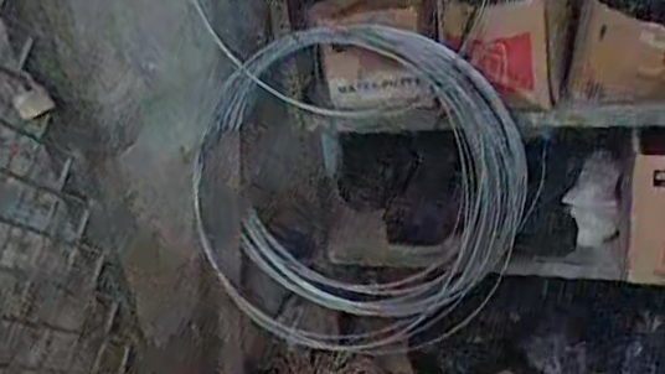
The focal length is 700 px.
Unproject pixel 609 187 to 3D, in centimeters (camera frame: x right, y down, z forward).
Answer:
(65.9, 0.1, 166.6)

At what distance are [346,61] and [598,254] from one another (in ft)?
2.436

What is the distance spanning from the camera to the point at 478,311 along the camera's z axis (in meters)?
1.655

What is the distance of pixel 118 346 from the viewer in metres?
1.345

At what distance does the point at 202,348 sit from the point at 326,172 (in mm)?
514

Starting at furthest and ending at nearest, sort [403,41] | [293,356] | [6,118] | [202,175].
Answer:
[293,356] → [202,175] → [403,41] → [6,118]

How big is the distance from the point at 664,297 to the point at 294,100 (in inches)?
38.55

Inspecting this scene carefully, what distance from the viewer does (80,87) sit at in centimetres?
129.7

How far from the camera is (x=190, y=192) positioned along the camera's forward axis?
60.52 inches

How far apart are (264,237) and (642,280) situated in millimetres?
875

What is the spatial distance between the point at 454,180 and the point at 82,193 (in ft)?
2.544

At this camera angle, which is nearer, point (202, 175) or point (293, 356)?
point (202, 175)

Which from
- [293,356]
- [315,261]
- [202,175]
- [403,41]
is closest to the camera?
[403,41]

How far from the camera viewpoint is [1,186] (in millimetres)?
1067

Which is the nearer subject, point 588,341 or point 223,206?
point 223,206

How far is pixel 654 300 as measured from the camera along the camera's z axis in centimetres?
164.5

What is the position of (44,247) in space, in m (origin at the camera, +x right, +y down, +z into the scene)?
(-0.476, 0.099, 1.155)

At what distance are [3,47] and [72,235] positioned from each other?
339mm

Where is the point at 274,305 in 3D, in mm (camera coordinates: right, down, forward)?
(-142, 291, 1723)

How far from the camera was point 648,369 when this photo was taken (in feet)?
5.778

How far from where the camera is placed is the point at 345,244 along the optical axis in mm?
1876

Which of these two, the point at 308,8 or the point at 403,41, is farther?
the point at 308,8

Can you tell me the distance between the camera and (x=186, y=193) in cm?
153.6
